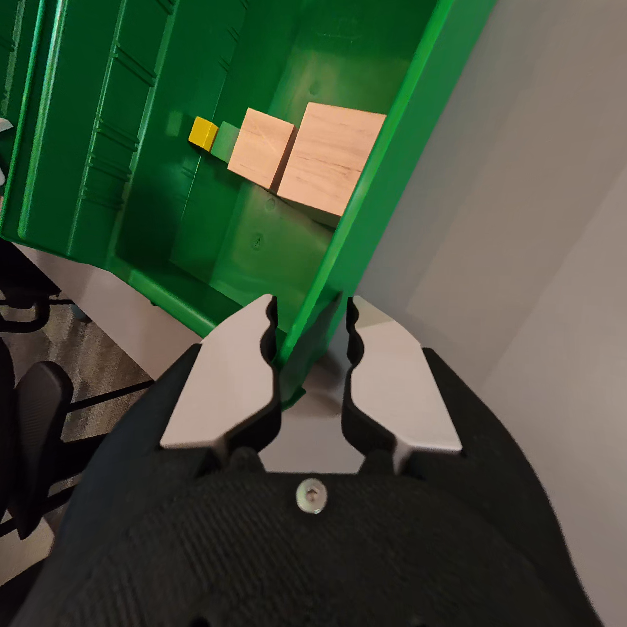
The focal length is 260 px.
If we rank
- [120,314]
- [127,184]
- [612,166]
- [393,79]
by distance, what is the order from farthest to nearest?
[120,314] > [127,184] > [393,79] > [612,166]

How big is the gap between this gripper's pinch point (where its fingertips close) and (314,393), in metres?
0.091

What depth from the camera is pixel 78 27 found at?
153 mm

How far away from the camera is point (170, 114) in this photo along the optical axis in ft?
0.676

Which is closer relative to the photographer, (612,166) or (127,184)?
(612,166)

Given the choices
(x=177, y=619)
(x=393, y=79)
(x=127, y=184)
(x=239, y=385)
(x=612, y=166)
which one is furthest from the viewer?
(x=127, y=184)

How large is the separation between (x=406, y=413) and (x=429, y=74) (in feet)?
0.378

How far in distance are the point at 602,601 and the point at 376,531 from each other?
20.6 centimetres

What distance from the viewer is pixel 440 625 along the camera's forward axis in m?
0.037

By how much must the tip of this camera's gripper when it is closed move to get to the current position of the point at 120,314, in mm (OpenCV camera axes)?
(-220, 9, 153)

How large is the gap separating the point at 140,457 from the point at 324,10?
287 millimetres

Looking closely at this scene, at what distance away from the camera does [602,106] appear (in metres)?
0.134

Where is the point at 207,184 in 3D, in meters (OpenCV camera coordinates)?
(-0.096, -0.117, 0.238)

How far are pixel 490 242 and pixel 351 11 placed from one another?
18.6cm

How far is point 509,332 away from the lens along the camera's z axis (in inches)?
6.03

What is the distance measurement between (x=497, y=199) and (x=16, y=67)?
18.65 inches

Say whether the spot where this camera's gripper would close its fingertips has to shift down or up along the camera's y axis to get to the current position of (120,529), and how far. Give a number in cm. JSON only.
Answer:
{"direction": "down", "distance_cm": 4.7}

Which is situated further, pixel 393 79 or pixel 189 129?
pixel 189 129

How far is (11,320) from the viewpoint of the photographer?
188.0cm

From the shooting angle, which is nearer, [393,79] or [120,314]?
[393,79]

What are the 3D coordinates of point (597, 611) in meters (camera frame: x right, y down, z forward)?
(0.152, 0.159, 0.141)

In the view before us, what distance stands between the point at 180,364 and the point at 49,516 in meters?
2.877

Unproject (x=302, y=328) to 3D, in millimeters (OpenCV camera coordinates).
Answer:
(-5, 6, 112)

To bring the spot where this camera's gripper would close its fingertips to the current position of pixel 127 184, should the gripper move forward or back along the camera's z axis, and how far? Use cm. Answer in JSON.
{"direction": "forward", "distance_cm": 6.0}

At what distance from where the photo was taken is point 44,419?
0.287 metres

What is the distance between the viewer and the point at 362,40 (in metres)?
0.180

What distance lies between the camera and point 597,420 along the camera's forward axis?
13.9 cm
